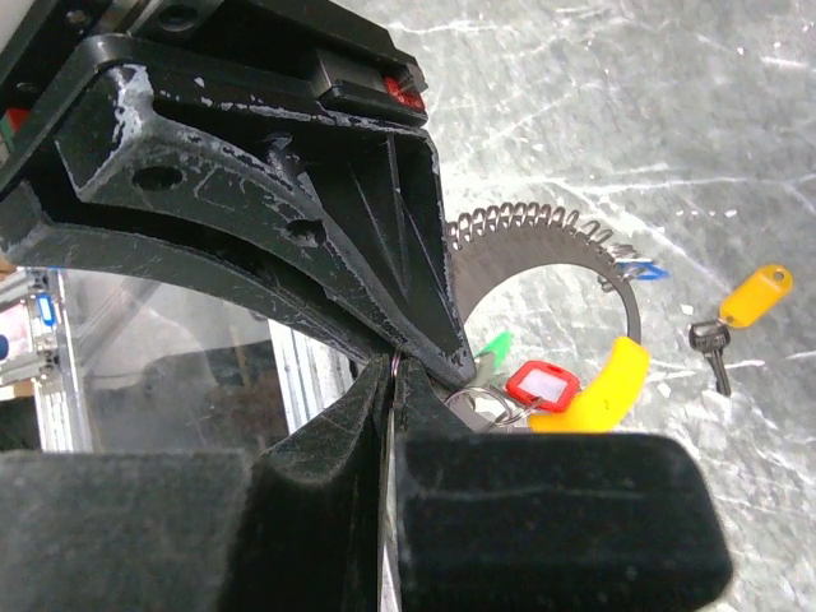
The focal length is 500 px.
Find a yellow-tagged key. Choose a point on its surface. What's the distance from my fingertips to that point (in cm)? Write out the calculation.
Where the fingertips would meet: at (407, 359), depth ≈ 14.9 cm
Yellow-tagged key: at (769, 283), depth ≈ 32.5 cm
Ahead = object depth − fingertip depth = 32.5 − 14.9 = 17.6 cm
Right of the fingertips ≈ 23.4 cm
Down from the fingertips ≈ -2.9 cm
Straight-line distance = √(ahead² + right² + down²) = √(17.6² + 23.4² + (-2.9)²) = 29.4 cm
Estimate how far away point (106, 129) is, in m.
0.07
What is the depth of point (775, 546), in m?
0.33
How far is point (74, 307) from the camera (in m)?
0.72
